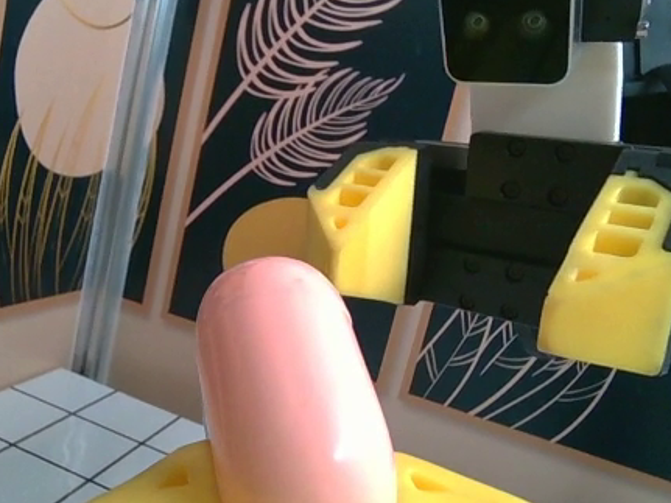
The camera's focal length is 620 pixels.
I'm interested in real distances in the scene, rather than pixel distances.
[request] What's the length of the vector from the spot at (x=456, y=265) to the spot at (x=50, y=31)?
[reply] 61 centimeters
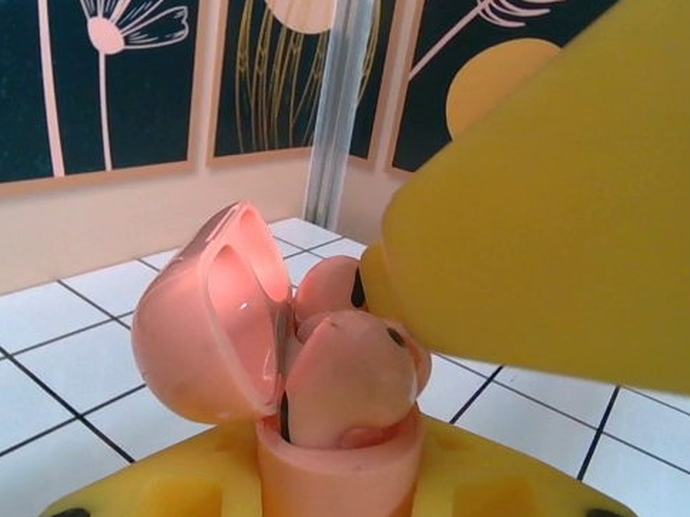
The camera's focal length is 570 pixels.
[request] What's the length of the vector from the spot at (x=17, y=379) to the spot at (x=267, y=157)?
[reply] 46 centimeters
